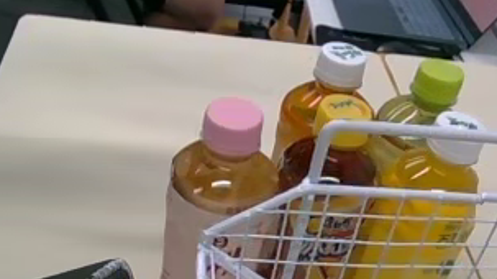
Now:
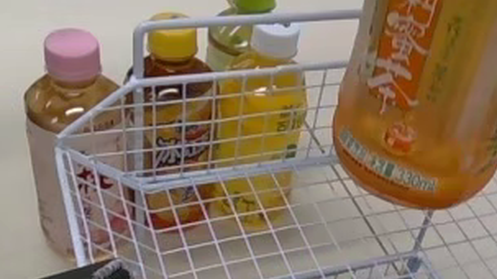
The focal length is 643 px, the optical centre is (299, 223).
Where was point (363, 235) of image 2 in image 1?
out of view
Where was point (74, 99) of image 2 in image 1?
[224, 172]
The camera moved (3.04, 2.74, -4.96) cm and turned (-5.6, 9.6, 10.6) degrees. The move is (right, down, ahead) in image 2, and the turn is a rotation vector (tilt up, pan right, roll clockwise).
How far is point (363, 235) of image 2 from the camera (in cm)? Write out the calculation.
In image 1: out of view, so can't triangulate
Depth ≈ 50.4 cm
